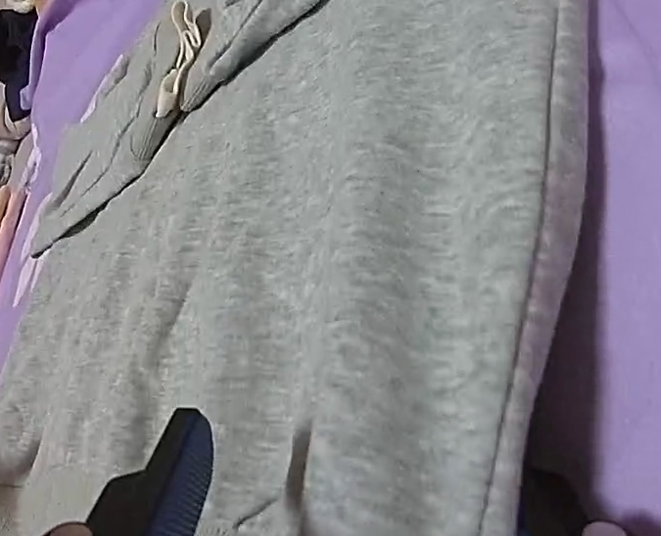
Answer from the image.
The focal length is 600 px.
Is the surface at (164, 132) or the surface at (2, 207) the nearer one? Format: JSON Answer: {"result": "surface at (164, 132)"}
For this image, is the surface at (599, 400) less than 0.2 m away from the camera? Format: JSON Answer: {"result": true}
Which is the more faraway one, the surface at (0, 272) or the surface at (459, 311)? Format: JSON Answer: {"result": "surface at (0, 272)"}
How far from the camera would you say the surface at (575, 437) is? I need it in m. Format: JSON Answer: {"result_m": 0.102}
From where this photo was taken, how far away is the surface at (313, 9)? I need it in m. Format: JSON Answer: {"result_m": 0.241}
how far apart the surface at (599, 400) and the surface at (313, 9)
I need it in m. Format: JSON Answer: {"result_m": 0.203}
